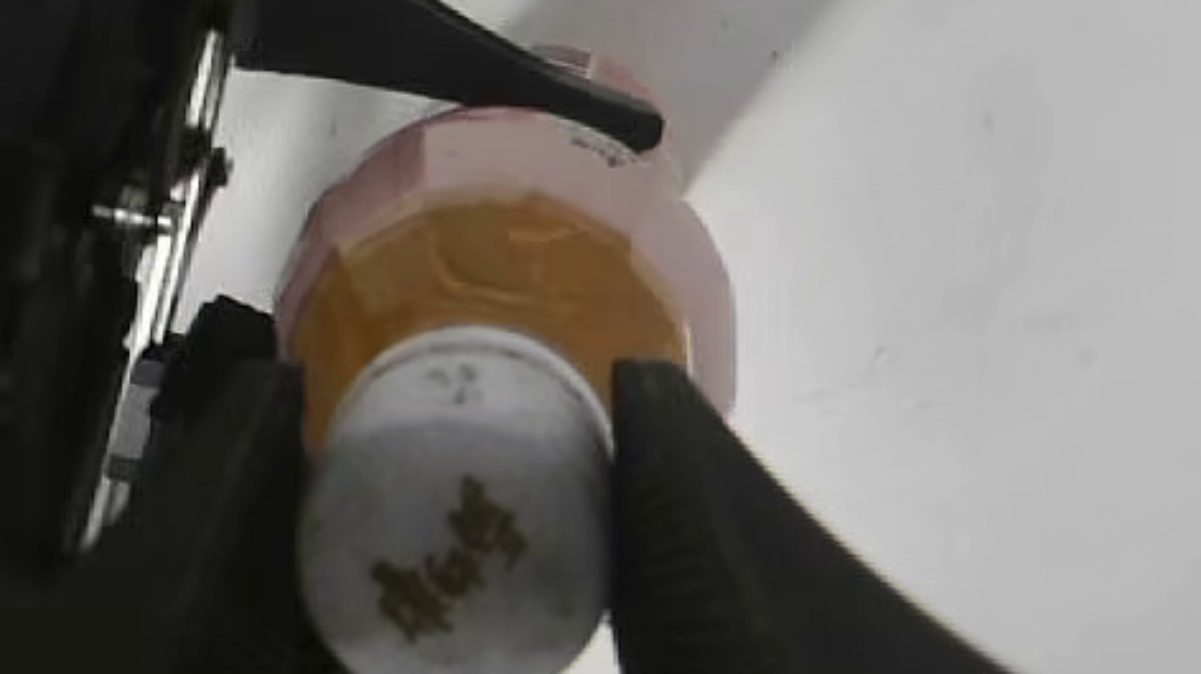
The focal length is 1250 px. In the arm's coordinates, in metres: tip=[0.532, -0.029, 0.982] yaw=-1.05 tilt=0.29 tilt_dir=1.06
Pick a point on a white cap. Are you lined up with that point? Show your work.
White cap: pixel (454, 532)
Going straight down, the gripper lands at: (462, 456)
Offset right in the picture ≈ 0.001 m
Offset up in the picture ≈ 0.000 m
Picture right, in the arm's axes = (cos(yaw), sin(yaw)) = (cos(-1.05), sin(-1.05)) = (0.498, -0.867)
Picture up, in the arm's axes = (-sin(yaw), cos(yaw)) = (0.867, 0.498)
Move = offset right × picture right + offset up × picture up = 0.001 × (0.498, -0.867) + 0.000 × (0.867, 0.498) = (0.000, -0.001) m
Goal = tip + move = (0.532, -0.029) + (0.000, -0.001) = (0.532, -0.030) m
Distance to move = √(0.000² + (-0.001)²) = 0.001 m
Lined up (within 0.02 m)? 0.001 < 0.02, so yes
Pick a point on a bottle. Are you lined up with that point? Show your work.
Bottle: pixel (505, 253)
Going straight down, the gripper lands at: (462, 456)
Offset right in the picture ≈ 0.002 m
Offset up in the picture ≈ 0.015 m
Picture right, in the arm's axes = (cos(yaw), sin(yaw)) = (cos(-1.05), sin(-1.05)) = (0.498, -0.867)
Picture up, in the arm's axes = (-sin(yaw), cos(yaw)) = (0.867, 0.498)
Move = offset right × picture right + offset up × picture up = 0.002 × (0.498, -0.867) + 0.015 × (0.867, 0.498) = (0.014, 0.006) m
Goal = tip + move = (0.532, -0.029) + (0.014, 0.006) = (0.546, -0.023) m
Distance to move = √(0.014² + 0.006²) = 0.015 m
Lined up (within 0.02 m)? 0.015 < 0.02, so yes
